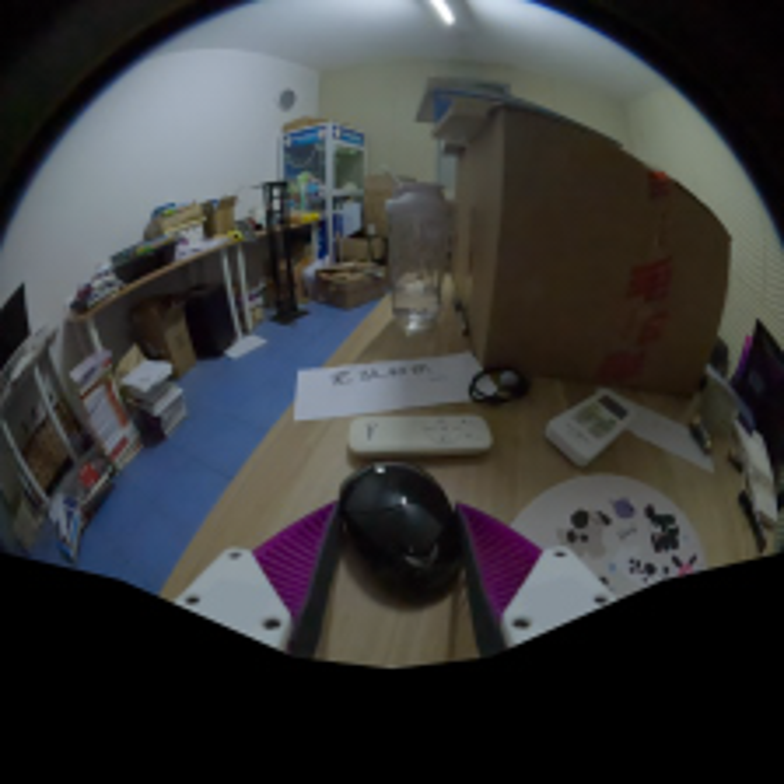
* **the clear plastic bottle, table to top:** 208 mm
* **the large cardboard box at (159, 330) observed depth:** 1495 mm
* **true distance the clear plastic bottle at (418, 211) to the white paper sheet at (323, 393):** 259 mm
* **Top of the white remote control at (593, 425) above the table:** 18 mm
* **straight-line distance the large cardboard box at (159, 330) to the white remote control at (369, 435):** 1969 mm
